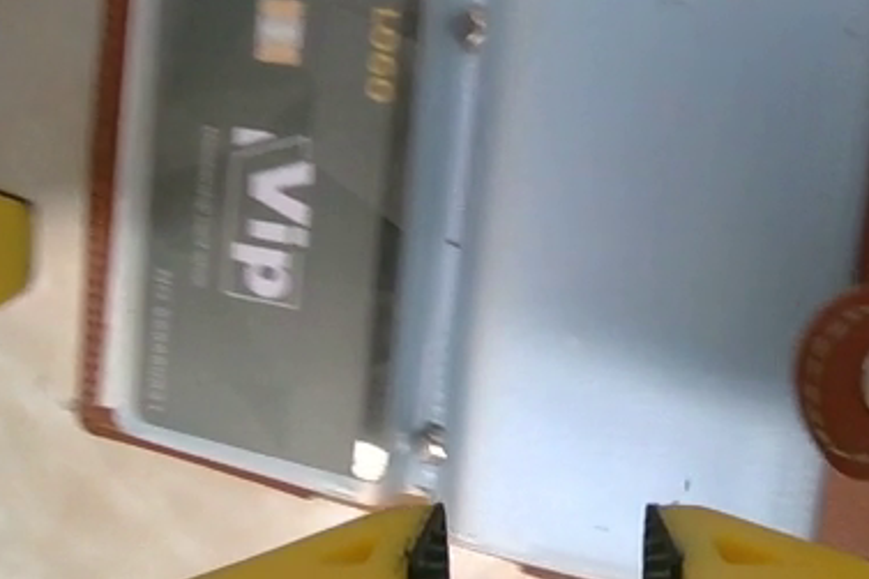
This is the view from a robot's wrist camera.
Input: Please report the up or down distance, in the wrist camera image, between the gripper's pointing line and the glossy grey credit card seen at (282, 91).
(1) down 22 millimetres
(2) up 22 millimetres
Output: 2
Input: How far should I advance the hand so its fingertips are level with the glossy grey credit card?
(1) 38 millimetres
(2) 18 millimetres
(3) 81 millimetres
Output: 3
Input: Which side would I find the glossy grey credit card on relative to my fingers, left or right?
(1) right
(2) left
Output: 2
